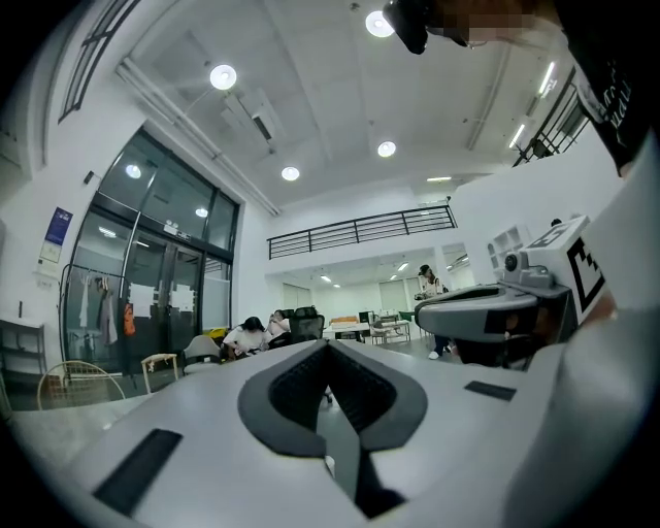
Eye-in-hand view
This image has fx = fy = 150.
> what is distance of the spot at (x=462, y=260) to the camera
215.8 in.
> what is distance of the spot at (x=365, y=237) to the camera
174.9 in.
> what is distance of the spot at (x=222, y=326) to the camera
126.8 in.
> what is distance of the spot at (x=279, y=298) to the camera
212.0 in.
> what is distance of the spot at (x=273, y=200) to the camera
213.3 in.
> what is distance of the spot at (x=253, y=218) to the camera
177.9 in.
